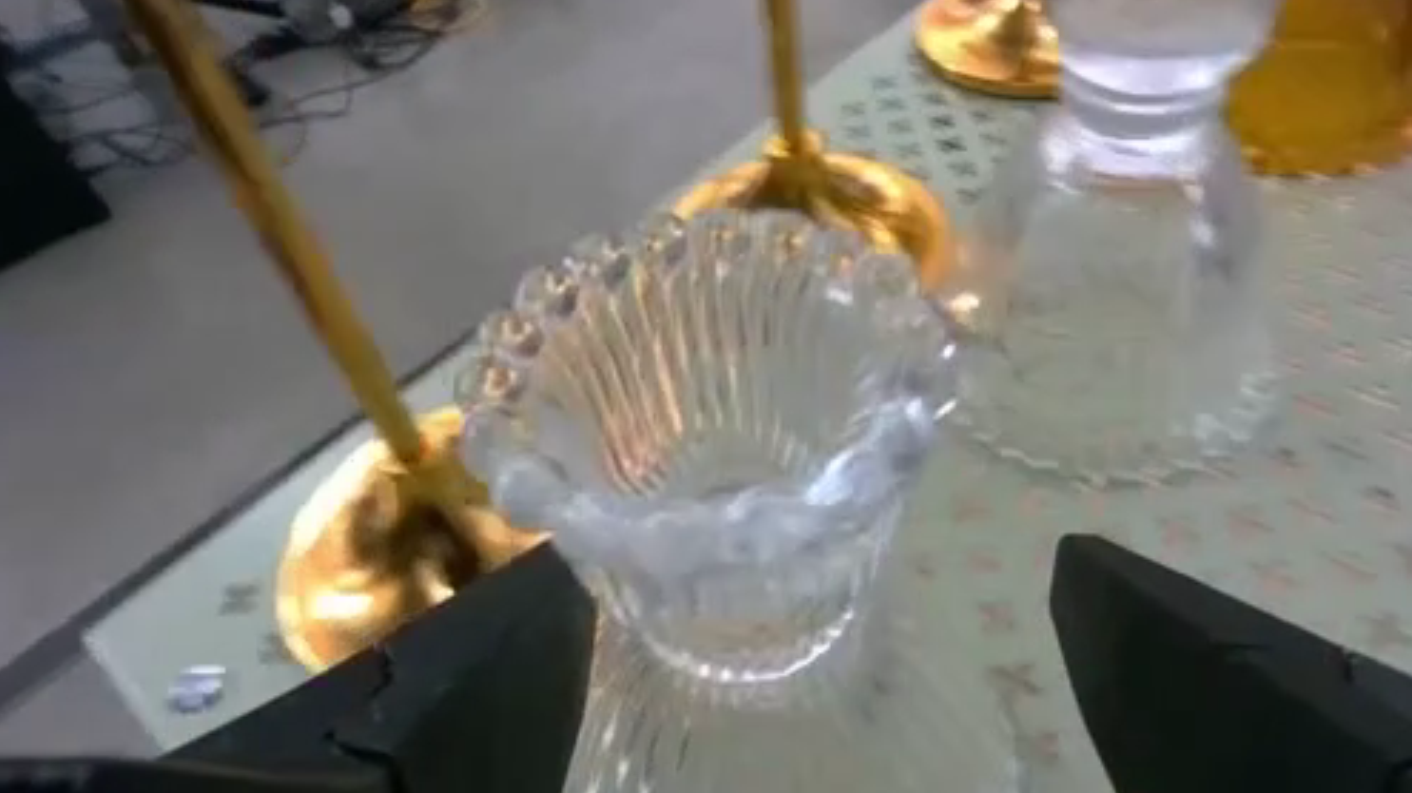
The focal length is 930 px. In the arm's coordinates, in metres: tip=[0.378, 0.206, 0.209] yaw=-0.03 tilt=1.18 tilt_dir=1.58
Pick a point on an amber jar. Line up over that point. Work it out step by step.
Amber jar: pixel (1353, 32)
Where the gripper would land: (842, 748)
Offset right in the image: about 0.129 m
Offset up in the image: about 0.146 m
Image right, in the arm's axes = (cos(yaw), sin(yaw)) = (cos(-0.03), sin(-0.03)) = (1.000, -0.030)
Image up, in the arm's axes = (-sin(yaw), cos(yaw)) = (0.030, 1.000)
Move = offset right * image right + offset up * image up = 0.129 * (1.000, -0.030) + 0.146 * (0.030, 1.000) = (0.133, 0.142) m
Goal = tip + move = (0.378, 0.206) + (0.133, 0.142) = (0.511, 0.348) m
Length of the move = sqrt(0.133^2 + 0.142^2) = 0.195 m
Lined up before moving (within 0.02 m)? 0.195 >= 0.02, so no
